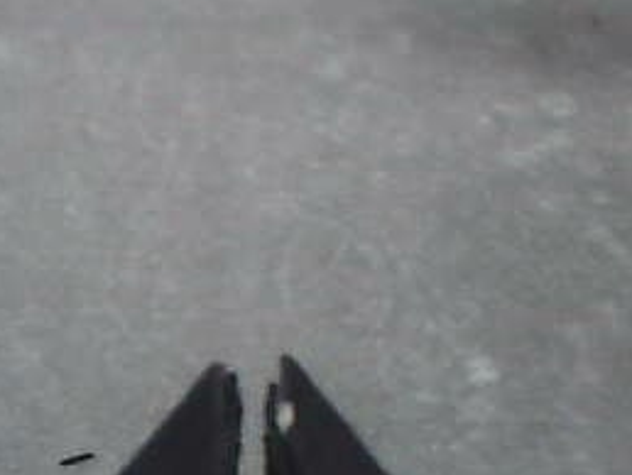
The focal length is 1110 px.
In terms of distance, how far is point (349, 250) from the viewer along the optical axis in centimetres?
33.8

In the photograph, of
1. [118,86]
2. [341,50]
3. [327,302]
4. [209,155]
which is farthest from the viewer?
[341,50]

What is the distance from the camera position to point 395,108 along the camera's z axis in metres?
0.405

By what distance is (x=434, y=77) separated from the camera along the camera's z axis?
42.6 centimetres

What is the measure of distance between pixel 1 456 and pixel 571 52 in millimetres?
290

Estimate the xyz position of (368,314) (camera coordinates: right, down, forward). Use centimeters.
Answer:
(1.5, 2.1, 31.7)

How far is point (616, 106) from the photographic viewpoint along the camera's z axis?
425 millimetres

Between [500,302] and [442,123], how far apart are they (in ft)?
0.309

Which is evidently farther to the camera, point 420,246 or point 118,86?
point 118,86

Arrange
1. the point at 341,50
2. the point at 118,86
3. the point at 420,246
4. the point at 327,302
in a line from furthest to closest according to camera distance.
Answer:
the point at 341,50, the point at 118,86, the point at 420,246, the point at 327,302

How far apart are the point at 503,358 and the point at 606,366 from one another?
28 mm

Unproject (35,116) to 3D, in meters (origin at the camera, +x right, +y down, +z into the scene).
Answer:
(-0.096, -0.041, 0.373)

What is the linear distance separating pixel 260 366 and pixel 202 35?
0.178 metres

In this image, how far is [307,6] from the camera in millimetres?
462

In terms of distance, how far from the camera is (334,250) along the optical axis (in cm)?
33.7

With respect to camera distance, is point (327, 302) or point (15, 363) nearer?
point (15, 363)

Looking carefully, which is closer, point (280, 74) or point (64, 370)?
point (64, 370)

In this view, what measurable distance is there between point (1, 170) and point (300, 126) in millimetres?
104

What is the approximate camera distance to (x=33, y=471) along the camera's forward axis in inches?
10.26

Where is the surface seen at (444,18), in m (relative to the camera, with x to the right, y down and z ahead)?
(0.054, -0.092, 0.466)

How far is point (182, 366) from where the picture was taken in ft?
0.959

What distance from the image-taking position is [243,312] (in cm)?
31.2

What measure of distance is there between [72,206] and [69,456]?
3.78 inches
